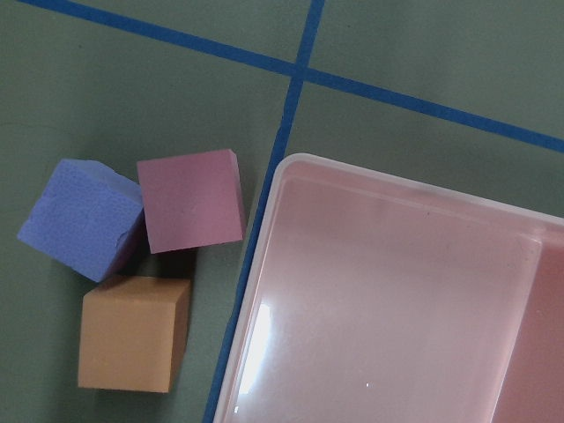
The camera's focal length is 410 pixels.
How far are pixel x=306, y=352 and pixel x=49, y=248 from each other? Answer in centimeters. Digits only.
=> 20.8
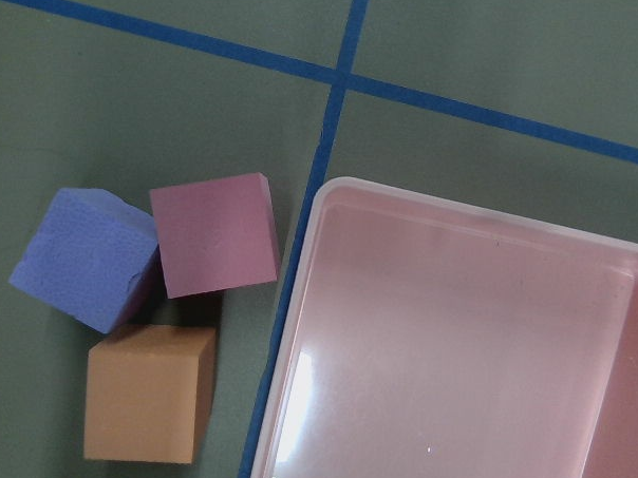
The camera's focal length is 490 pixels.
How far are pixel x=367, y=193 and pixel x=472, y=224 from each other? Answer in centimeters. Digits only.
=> 11.0
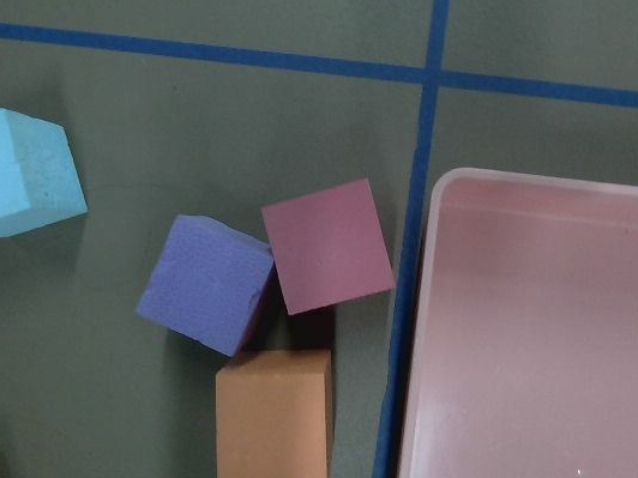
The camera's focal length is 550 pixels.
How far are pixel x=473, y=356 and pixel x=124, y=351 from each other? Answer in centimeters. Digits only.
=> 22.7
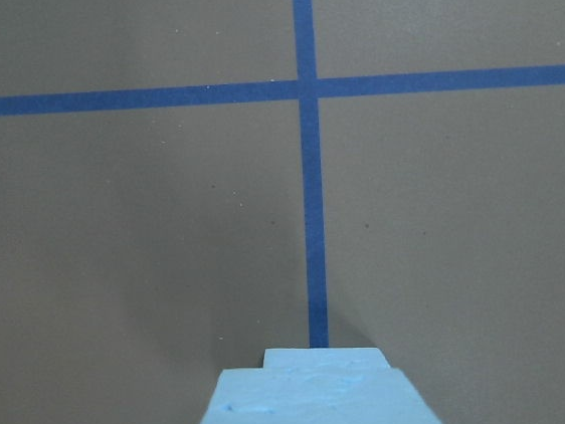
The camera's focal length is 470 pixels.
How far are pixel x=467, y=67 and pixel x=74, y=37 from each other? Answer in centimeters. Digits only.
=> 20.3
